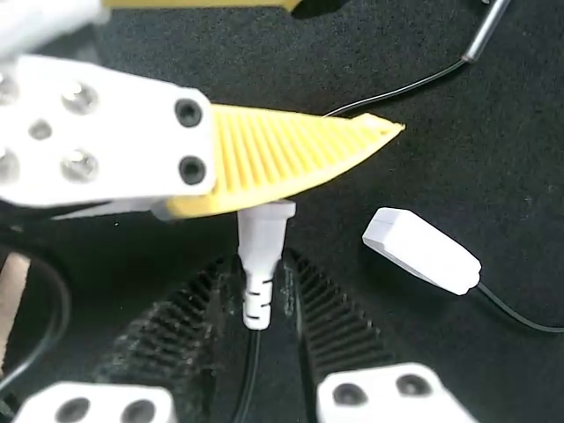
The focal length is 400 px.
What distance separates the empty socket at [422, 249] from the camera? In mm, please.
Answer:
Depth: 176 mm.
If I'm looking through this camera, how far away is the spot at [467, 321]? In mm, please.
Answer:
Its depth is about 208 mm.
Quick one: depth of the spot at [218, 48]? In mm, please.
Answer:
Around 201 mm.
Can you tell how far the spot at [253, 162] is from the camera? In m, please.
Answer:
Estimated at 0.088 m.
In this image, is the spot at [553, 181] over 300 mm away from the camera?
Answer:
No
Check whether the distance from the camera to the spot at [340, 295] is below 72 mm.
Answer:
No
